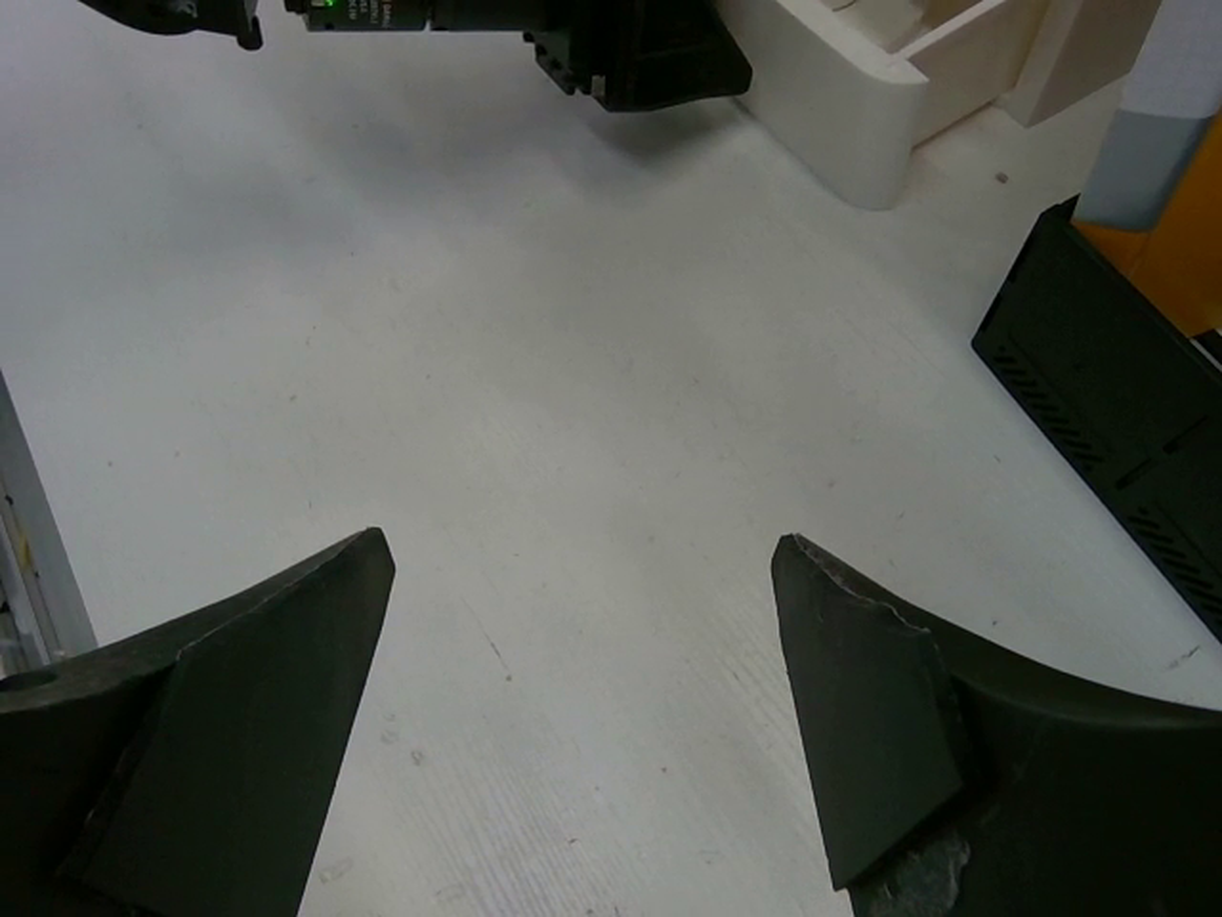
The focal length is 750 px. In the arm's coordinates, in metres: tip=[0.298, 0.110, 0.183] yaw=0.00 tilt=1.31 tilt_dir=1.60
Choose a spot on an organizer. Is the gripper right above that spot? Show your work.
Organizer: at (1125, 402)
Where the gripper would land: (651, 678)
Error right in the image ≈ 0.172 m
Error up in the image ≈ 0.081 m
Image right, in the arm's axes = (cos(yaw), sin(yaw)) = (cos(0.00), sin(0.00)) = (1.000, 0.000)
Image up, in the arm's axes = (-sin(yaw), cos(yaw)) = (0.000, 1.000)
Move = error right × image right + error up × image up = 0.172 × (1.000, 0.000) + 0.081 × (0.000, 1.000) = (0.172, 0.081) m
New position = tip + move = (0.298, 0.110) + (0.172, 0.081) = (0.470, 0.191) m
Distance to move = √(0.172² + 0.081²) = 0.190 m
Lined up (within 0.02 m)? 0.190 ≥ 0.02, so no
